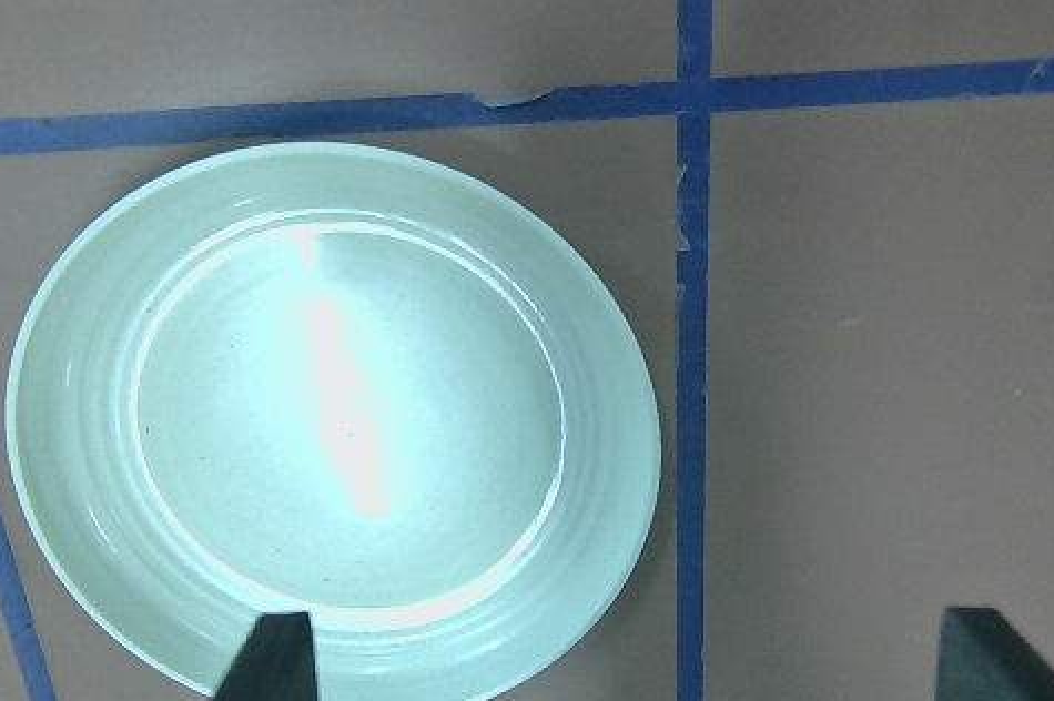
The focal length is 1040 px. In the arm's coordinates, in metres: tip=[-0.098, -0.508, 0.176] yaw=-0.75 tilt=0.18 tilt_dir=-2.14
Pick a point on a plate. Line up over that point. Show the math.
Plate: at (322, 384)
Where the gripper would land: (580, 313)
Error right in the picture: about -0.081 m
Error up in the picture: about -0.025 m
Picture right, in the arm's axes = (cos(yaw), sin(yaw)) = (cos(-0.75), sin(-0.75)) = (0.732, -0.682)
Picture up, in the arm's axes = (-sin(yaw), cos(yaw)) = (0.682, 0.732)
Move = error right * picture right + error up * picture up = -0.081 * (0.732, -0.682) + (-0.025) * (0.682, 0.732) = (-0.076, 0.037) m
Goal = tip + move = (-0.098, -0.508) + (-0.076, 0.037) = (-0.174, -0.471) m
Distance to move = sqrt((-0.076)^2 + 0.037^2) = 0.085 m
Lined up to begin with (within 0.02 m)? 0.085 >= 0.02, so no
